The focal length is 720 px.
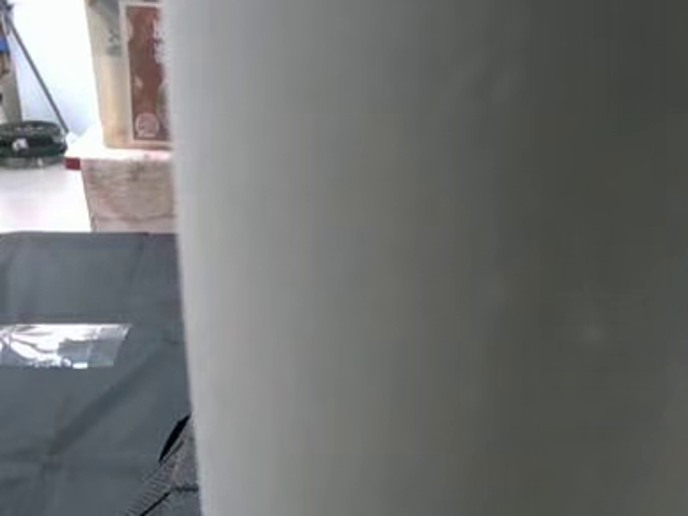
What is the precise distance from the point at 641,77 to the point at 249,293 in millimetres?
27

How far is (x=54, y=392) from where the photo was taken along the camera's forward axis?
44.2cm

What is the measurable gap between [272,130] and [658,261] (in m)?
0.024

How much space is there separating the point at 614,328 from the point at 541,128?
13 millimetres

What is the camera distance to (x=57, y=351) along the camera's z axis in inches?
19.17

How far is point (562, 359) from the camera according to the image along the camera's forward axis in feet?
0.146

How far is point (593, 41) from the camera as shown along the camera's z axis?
4.0 centimetres

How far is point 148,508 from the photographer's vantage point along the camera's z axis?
0.070 meters

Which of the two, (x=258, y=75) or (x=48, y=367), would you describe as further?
(x=48, y=367)

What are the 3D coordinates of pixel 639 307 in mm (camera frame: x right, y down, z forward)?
(18, 3, 44)

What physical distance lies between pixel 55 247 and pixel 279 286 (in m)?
0.673

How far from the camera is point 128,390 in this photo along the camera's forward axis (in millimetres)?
448

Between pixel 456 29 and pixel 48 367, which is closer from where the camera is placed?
pixel 456 29

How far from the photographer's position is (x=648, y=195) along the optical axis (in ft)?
0.139

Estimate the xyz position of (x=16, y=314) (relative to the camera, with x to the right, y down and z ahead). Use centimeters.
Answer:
(-24.7, 4.3, 53.7)

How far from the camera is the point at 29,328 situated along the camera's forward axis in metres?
0.517

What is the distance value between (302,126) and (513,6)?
0.53 inches

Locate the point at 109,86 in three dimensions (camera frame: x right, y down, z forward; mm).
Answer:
(-327, -238, 1016)

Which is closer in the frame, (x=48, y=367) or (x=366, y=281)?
(x=366, y=281)

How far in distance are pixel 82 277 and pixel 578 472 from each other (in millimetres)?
604

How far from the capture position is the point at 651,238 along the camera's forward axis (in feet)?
0.140
